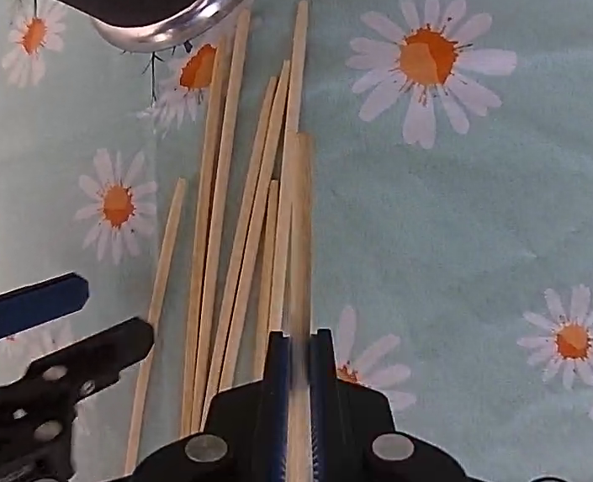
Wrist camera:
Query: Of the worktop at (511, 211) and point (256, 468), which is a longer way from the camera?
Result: The worktop at (511, 211), it's more distant.
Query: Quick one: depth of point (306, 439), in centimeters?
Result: Looks like 13.5 cm.
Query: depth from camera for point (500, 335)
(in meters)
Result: 0.171 m from the camera.
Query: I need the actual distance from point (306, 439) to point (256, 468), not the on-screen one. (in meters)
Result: approx 0.061 m
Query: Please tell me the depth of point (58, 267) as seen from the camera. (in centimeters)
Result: 25.4 cm from the camera.
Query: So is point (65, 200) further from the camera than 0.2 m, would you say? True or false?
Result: true
